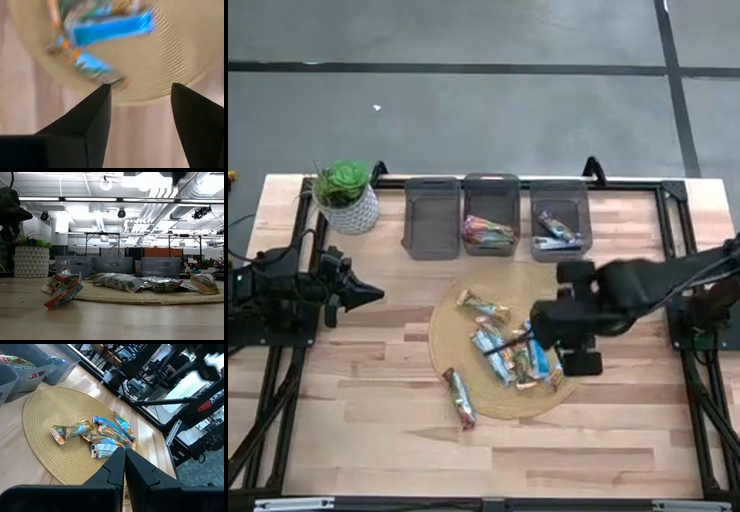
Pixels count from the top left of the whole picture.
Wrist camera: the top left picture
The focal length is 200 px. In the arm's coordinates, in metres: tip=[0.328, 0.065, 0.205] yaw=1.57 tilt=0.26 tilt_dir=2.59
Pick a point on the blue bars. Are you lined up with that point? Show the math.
Blue bars: at (110, 28)
Spot straight below the gripper: (109, 49)
Offset right in the picture ≈ 0.000 m
Offset up in the picture ≈ 0.033 m
Picture right, in the arm's axes = (cos(yaw), sin(yaw)) = (cos(1.57), sin(1.57)) = (0.001, 1.000)
Picture up, in the arm's axes = (-sin(yaw), cos(yaw)) = (-1.000, 0.001)
Move = offset right · picture right + offset up · picture up = 0.000 · (0.001, 1.000) + 0.033 · (-1.000, 0.001) = (-0.033, 0.000) m
Target = tip + move = (0.328, 0.065) + (-0.033, 0.000) = (0.295, 0.065) m
Length of the move = √((-0.033)² + 0.000²) = 0.033 m
Lined up (within 0.02 m)? 0.033 ≥ 0.02, so no
